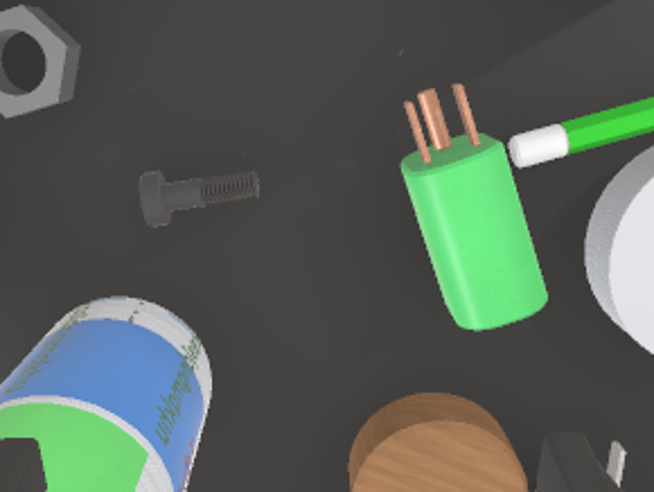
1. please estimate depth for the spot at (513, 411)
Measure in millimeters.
243
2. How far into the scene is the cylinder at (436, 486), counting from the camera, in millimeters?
225
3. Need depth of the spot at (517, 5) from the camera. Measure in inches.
8.4
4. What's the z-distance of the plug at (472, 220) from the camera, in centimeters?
19.1
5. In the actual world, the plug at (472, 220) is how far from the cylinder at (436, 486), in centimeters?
8.3
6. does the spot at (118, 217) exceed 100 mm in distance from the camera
yes
